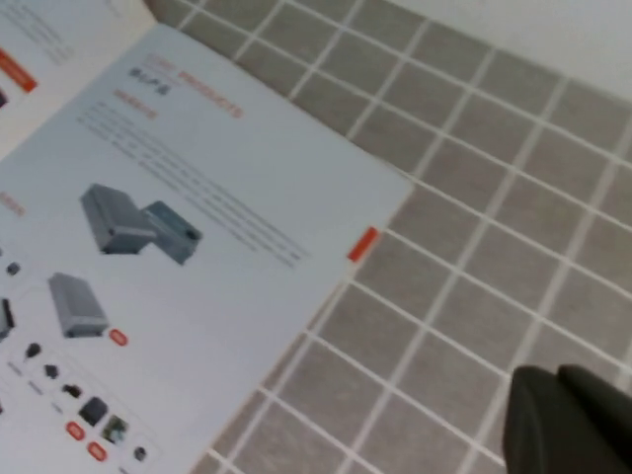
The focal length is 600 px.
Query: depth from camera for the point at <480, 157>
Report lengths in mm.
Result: 381
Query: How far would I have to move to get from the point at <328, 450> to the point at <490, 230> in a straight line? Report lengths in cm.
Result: 15.9
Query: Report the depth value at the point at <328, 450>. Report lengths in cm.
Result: 30.6
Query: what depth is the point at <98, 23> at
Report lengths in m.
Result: 0.397
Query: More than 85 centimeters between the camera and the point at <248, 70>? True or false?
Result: false
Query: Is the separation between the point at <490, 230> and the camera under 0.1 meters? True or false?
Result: false
